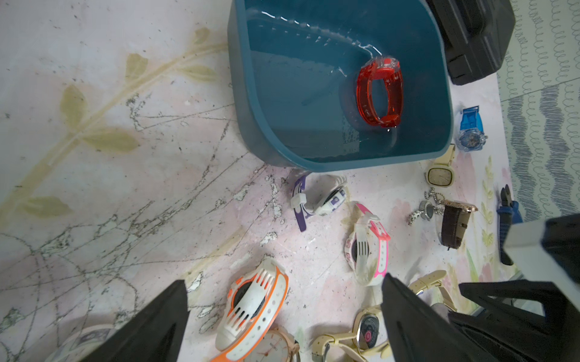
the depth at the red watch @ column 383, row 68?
23.4 cm.
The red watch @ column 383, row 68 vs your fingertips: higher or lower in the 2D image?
Higher.
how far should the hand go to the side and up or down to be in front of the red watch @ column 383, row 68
11.3 cm to the right / 8.6 cm up.
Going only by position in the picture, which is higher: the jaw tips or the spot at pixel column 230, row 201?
The spot at pixel column 230, row 201.
